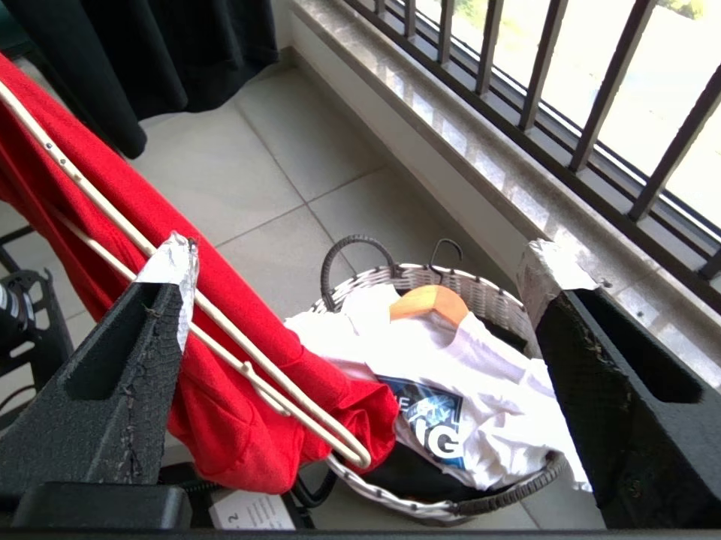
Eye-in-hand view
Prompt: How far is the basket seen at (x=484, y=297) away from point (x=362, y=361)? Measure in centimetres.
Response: Approximately 22.7 cm.

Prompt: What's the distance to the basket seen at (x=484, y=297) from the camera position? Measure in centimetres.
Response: Estimated at 77.7 cm.

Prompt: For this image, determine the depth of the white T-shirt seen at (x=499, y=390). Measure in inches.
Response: 25.6 in, roughly.

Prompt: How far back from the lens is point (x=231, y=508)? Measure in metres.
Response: I'd say 0.674 m.

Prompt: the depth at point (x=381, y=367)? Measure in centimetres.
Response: That's 68.0 cm.

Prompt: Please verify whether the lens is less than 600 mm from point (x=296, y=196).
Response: no

